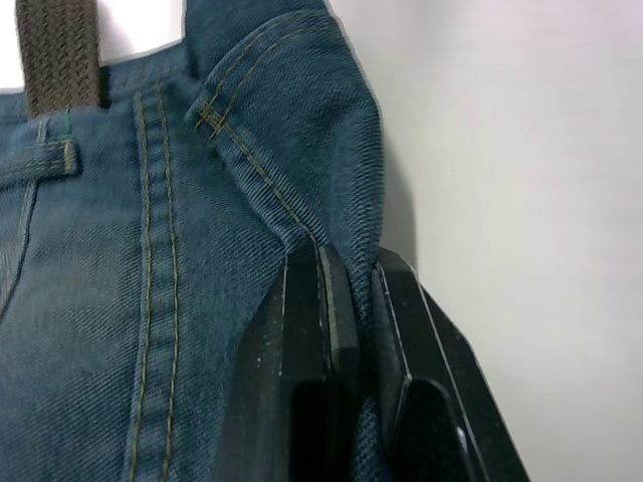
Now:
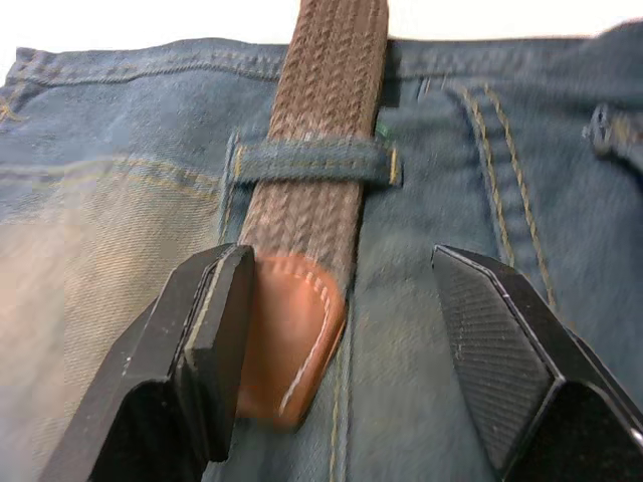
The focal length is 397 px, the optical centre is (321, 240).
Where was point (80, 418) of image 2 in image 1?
on the gripper
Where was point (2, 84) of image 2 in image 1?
out of view
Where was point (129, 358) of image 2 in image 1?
on the gripper
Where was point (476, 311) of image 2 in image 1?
on the gripper
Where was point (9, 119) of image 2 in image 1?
out of view
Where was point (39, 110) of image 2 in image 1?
out of view
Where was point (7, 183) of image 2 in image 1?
out of view
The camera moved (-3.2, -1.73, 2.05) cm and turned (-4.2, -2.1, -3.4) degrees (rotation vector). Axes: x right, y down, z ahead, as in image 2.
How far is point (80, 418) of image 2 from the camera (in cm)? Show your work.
Same point in image 1: it moves with the camera, so can't triangulate
Estimated depth ≈ 5.2 cm
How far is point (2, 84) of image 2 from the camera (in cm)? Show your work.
Same point in image 1: out of view, so can't triangulate
Estimated depth ≈ 17.8 cm
